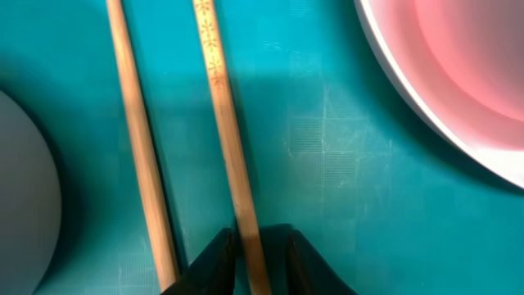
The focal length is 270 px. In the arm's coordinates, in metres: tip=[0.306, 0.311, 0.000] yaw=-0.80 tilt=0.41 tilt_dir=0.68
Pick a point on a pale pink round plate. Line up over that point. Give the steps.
Pale pink round plate: pixel (446, 42)
Going straight down, the gripper lands at: (259, 243)
Offset right in the image ≈ 0.067 m
Offset up in the image ≈ 0.073 m
Image right, in the arm's axes = (cos(yaw), sin(yaw)) = (cos(-0.80), sin(-0.80)) = (0.697, -0.717)
Image up, in the arm's axes = (-sin(yaw), cos(yaw)) = (0.717, 0.697)
Move = offset right * image right + offset up * image up = 0.067 * (0.697, -0.717) + 0.073 * (0.717, 0.697) = (0.099, 0.003) m
Goal = tip + move = (0.306, 0.311) + (0.099, 0.003) = (0.405, 0.314) m
Length of the move = sqrt(0.099^2 + 0.003^2) = 0.099 m
Lined up before the move (within 0.02 m)? 0.099 >= 0.02, so no
